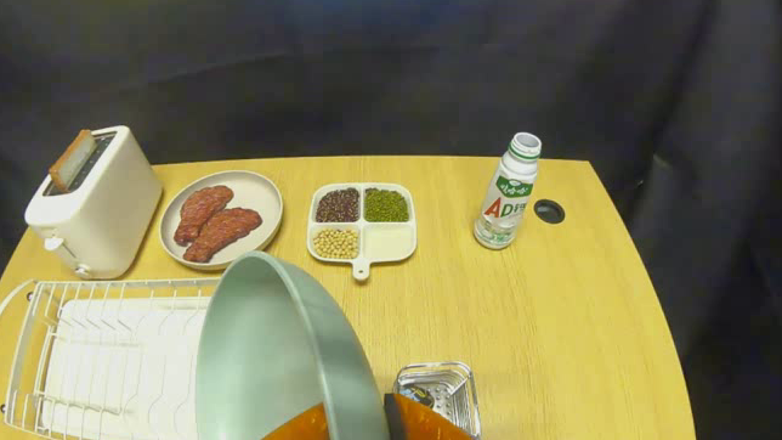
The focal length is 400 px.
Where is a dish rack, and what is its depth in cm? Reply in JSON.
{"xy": [100, 372], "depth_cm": 40.4}
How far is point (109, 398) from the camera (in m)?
0.383
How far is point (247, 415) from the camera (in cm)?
22.0
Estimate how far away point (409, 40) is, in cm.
61.9
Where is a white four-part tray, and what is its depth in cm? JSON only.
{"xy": [386, 244], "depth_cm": 56.0}
